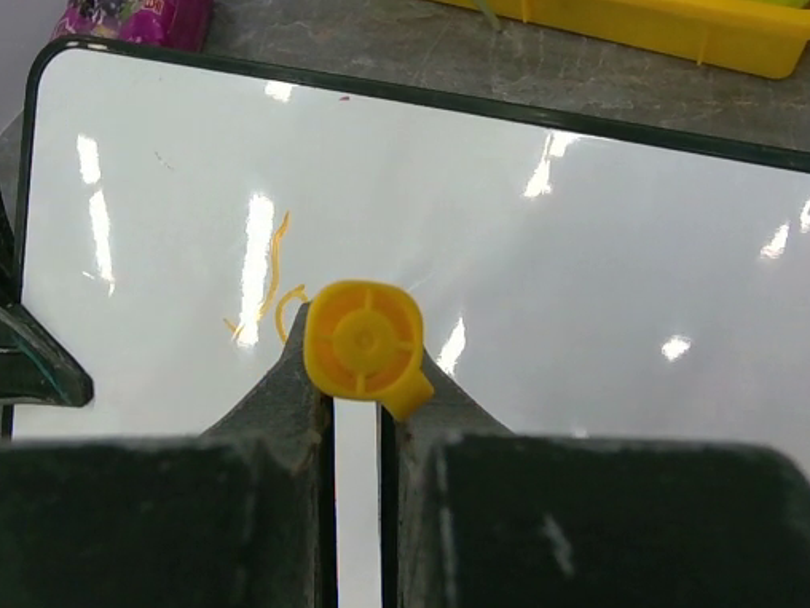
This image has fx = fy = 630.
### The yellow end cap at (365, 329) is the target. Which way does the yellow tray at (751, 37) have to move in the image to reach it, right or left?
left

### To get to the yellow tray at (751, 37), must the whiteboard at (606, 286) move right or left in the picture?
right

### Is the yellow tray at (751, 37) farther from or closer to the camera than the whiteboard at (606, 286)? State which.
farther

### Does the width of the yellow end cap at (365, 329) fall short of 2.7 cm? Reply YES or NO.
YES

### The yellow end cap at (365, 329) is the goal; which way does the whiteboard at (606, 286) move relative to the camera: farther or closer?
closer

### To put the yellow tray at (751, 37) at the whiteboard at (606, 286), which way in the frame must it move? Answer with up or down.
down

### As the frame is displayed, does the yellow tray at (751, 37) sit down or up from the yellow end cap at (365, 329)?
up

